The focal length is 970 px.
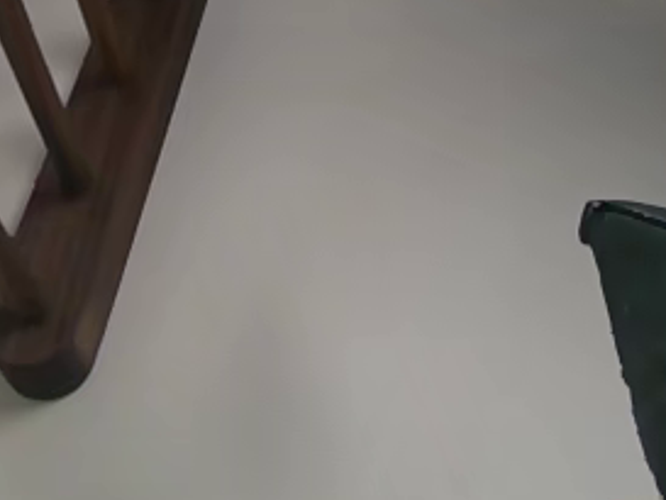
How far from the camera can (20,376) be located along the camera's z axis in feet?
0.698

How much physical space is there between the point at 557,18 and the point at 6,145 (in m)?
0.163

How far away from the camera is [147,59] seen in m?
0.257

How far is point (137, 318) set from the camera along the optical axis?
0.235 meters

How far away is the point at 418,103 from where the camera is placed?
267 mm

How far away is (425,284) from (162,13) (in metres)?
0.107

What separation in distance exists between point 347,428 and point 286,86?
10.3 cm

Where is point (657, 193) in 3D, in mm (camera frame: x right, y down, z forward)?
(79, -14, 248)

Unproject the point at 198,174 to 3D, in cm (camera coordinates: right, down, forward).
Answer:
(-3.7, -2.0, 25.8)

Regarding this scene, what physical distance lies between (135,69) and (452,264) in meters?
0.098

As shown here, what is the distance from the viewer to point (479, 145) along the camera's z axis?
10.16 inches

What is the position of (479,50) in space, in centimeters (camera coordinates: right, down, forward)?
(4.1, -5.7, 27.6)

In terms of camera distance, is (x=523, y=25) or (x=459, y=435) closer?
(x=459, y=435)

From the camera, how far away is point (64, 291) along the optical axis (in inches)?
8.61

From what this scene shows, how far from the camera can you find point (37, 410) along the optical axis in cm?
22.2

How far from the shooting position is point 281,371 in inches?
8.88

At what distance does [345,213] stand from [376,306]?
1.10 inches

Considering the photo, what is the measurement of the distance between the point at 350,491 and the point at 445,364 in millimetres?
36

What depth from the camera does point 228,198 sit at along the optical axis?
253 mm
